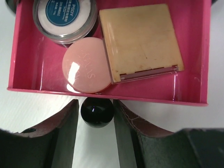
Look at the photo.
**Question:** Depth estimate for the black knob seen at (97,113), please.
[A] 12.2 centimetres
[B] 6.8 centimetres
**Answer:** [A] 12.2 centimetres

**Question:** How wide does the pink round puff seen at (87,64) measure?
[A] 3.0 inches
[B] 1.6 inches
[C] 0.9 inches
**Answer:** [B] 1.6 inches

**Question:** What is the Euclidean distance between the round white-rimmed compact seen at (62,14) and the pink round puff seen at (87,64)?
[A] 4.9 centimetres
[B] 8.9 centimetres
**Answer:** [A] 4.9 centimetres

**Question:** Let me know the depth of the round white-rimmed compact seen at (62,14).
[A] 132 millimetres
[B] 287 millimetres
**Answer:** [A] 132 millimetres

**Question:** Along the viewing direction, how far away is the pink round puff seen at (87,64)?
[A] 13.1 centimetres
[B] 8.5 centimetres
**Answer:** [A] 13.1 centimetres

